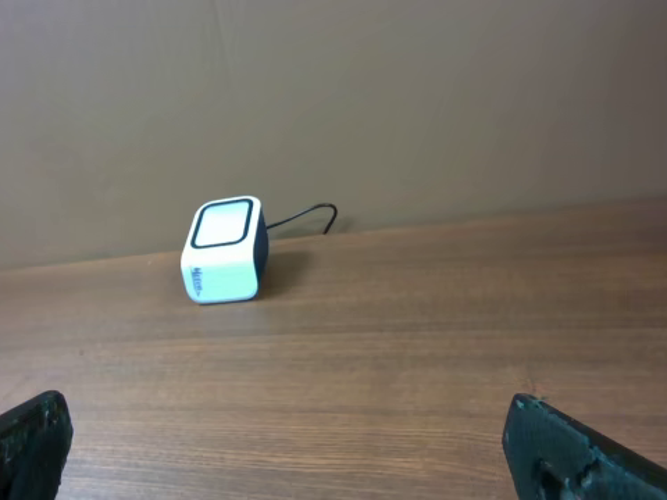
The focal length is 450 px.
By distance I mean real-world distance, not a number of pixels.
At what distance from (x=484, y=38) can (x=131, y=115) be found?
1.555 feet

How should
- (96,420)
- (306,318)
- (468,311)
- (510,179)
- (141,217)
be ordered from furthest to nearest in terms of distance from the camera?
(141,217) → (510,179) → (306,318) → (468,311) → (96,420)

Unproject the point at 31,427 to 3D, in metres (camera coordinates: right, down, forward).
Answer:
(-0.054, 0.032, 0.076)

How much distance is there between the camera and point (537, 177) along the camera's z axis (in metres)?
0.601

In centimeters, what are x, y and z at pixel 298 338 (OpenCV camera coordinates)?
(-3.6, 8.6, 44.0)

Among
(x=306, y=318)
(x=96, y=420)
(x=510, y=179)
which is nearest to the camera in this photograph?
(x=96, y=420)

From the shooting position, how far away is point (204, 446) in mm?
332

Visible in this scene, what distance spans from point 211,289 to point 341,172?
242 mm

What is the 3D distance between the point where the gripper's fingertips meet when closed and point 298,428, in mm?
262

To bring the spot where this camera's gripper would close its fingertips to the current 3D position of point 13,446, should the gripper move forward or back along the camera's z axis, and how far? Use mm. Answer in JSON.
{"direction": "back", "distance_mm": 24}

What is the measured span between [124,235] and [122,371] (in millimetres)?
343

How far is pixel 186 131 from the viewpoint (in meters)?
0.623

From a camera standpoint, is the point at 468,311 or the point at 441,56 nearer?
the point at 468,311

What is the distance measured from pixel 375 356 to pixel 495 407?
0.106 meters

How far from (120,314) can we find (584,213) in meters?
0.585

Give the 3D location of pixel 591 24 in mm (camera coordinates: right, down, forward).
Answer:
(279, -247, 518)

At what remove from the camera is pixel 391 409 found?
1.124ft

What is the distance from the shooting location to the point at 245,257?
50.0 cm

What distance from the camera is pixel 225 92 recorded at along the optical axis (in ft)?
1.949

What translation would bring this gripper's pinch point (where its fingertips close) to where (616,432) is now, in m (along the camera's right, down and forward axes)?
(0.186, 0.080, 0.205)

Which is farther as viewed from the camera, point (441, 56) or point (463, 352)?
point (441, 56)

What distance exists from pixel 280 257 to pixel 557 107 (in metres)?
0.386

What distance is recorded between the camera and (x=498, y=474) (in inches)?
11.17

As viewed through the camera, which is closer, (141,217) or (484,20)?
(484,20)

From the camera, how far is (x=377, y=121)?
591mm

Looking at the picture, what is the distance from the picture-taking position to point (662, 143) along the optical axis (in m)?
0.567

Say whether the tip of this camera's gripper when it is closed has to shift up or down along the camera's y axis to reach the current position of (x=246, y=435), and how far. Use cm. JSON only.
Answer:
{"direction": "down", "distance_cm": 10.6}
